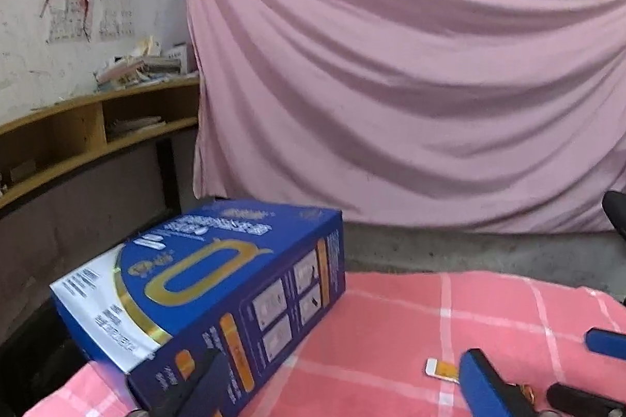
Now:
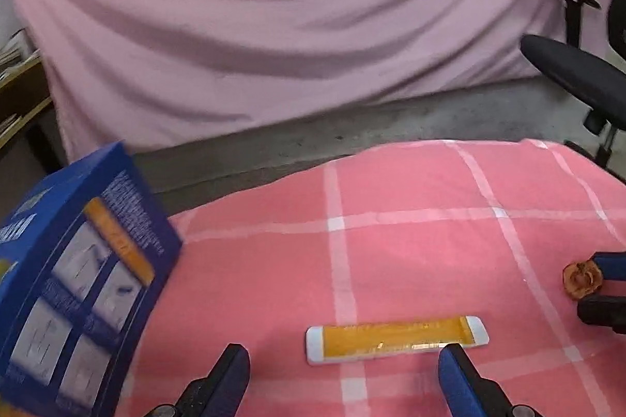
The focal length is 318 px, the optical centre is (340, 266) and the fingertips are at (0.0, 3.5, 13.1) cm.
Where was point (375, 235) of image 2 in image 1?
[468, 326]
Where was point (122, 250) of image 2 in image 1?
[323, 278]
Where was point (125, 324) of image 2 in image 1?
[306, 323]
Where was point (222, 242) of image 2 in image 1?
[367, 300]
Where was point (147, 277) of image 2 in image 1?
[325, 301]
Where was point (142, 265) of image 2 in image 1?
[326, 293]
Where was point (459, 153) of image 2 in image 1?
[531, 287]
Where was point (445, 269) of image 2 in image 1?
[507, 357]
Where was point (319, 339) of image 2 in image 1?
[431, 368]
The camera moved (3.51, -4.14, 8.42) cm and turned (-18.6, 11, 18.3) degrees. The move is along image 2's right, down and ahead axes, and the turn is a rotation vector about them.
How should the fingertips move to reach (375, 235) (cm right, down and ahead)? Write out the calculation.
Match in image 1: (468, 326)
Lens distortion: small
Corrected for the turn = (468, 326) rotated by (18.6, -11, -18.3) degrees = (398, 191)
Parallax in y = 191 − 235 = -44 px
Pixels from centre = 191 − 266 = -75 px
Depth = (focal length × move down − pixels from centre × move ahead) / parallax = (318 × (-4.14) − (-75) × 8.42) / (-44) = (-1316.52 − (-631.5)) / (-44) = -685.02 / (-44) = 15.6 cm
Right of the camera = (x − centre x) × depth / focal length = (375 − 340) × 15.6 / 318 = 1.7 cm
Down from the camera = (y − centre y) × depth / focal length = (235 − 266) × 15.6 / 318 = -1.5 cm
Offset = (right, down, depth) − fingertips = (1.7, -1.5, 15.6) − (0.0, 3.5, 13.1) = (1.7, -5.0, 2.5) cm
Between the fingers? no
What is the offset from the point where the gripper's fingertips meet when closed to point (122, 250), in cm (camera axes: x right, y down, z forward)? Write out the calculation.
Match in image 1: (323, 278)
Lens distortion: too large to triangulate
Estimated depth ≈ 11.5 cm
Right of the camera ≈ -9.5 cm
Down from the camera ≈ -0.7 cm
Offset = (right, down, depth) − fingertips = (-9.5, -0.7, 11.5) − (0.0, 3.5, 13.1) = (-9.5, -4.2, -1.6) cm
Between the fingers? no
